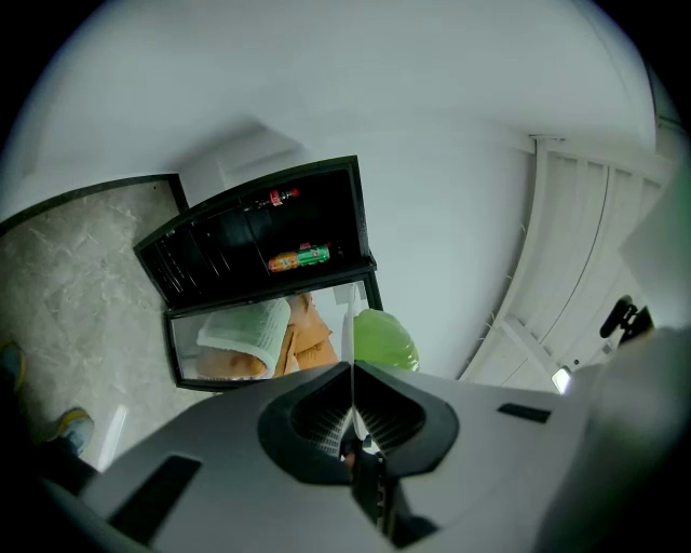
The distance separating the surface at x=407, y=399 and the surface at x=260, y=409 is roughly 5.9 cm.
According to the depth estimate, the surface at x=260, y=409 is 4.6 cm from the camera.
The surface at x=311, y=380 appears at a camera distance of 7.4 cm.
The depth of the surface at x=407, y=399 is 5.7 cm.
